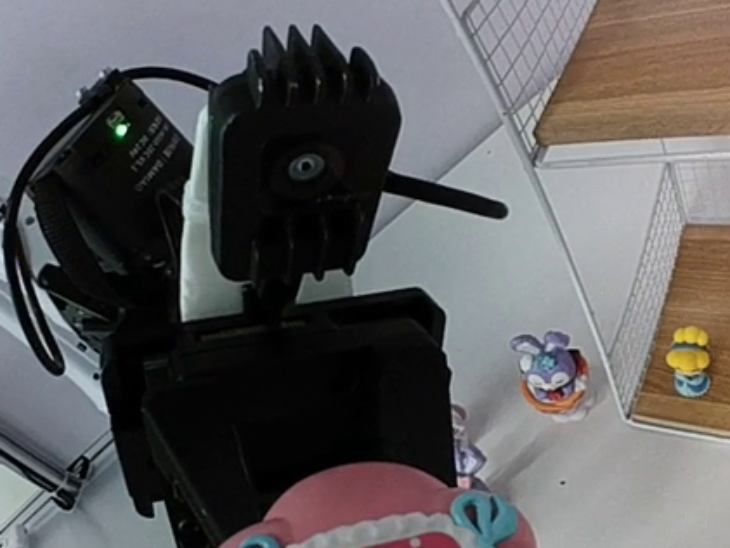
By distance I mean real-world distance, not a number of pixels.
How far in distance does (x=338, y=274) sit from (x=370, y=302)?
1.5 cm

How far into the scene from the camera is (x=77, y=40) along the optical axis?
0.517 meters

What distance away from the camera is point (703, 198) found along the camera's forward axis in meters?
0.485

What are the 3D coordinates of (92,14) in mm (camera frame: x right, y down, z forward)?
(-267, -262, 514)

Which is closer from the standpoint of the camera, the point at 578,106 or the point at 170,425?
the point at 170,425

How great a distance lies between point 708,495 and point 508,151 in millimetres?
483

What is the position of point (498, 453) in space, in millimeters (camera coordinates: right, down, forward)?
(106, 140, 446)

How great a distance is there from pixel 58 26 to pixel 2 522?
0.761 m

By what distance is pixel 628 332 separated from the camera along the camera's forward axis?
454mm

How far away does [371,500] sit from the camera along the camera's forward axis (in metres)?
0.093

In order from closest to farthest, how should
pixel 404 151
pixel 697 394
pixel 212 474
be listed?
pixel 212 474
pixel 697 394
pixel 404 151

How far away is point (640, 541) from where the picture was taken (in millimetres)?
337

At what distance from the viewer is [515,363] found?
1.634 feet

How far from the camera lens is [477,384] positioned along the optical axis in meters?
0.504

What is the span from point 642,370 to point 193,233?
38.1cm

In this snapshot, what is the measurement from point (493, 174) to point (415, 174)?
0.108 metres

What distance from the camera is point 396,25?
666mm

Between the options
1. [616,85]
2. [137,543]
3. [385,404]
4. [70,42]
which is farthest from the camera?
[137,543]

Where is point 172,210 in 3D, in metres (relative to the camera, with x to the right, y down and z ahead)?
(-0.068, -0.023, 0.202)

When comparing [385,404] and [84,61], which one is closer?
[385,404]

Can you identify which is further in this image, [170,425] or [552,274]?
[552,274]

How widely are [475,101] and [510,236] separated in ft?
0.784

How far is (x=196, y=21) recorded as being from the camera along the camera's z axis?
0.566 metres
